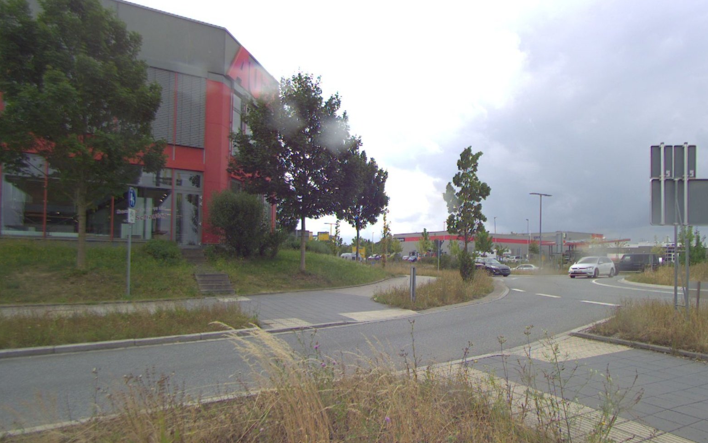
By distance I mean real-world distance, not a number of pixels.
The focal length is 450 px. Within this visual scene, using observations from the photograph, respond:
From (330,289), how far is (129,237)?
11078 mm

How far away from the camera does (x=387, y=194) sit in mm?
32662

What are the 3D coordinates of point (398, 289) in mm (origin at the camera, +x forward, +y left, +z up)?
(14822, -1473, -2180)

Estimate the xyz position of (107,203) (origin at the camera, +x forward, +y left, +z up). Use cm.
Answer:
(2111, 1101, 77)

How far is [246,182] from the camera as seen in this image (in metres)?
17.3

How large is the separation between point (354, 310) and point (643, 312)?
21.0ft

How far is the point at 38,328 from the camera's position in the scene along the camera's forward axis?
759cm

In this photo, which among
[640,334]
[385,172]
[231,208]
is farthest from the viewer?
[385,172]

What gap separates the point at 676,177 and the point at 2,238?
2130 centimetres

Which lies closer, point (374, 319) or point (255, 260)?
point (374, 319)

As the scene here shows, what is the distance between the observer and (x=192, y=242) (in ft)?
74.4

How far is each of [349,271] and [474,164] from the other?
24.8 ft

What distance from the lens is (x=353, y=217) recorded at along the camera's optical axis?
32427 mm

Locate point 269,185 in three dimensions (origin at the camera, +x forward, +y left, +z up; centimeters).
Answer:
(1720, 314, 129)

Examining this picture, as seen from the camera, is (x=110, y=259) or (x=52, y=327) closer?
(x=52, y=327)

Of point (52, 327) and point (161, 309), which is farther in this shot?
point (161, 309)

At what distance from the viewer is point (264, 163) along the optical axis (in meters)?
16.8

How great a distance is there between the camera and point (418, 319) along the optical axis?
10088 millimetres

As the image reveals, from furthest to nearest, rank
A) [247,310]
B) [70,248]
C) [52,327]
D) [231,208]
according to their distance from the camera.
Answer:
[231,208]
[70,248]
[247,310]
[52,327]

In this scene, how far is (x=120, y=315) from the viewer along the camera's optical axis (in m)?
9.69

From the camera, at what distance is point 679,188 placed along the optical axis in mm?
8383

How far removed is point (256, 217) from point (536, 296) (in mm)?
12884

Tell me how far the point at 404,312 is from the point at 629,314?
501 cm
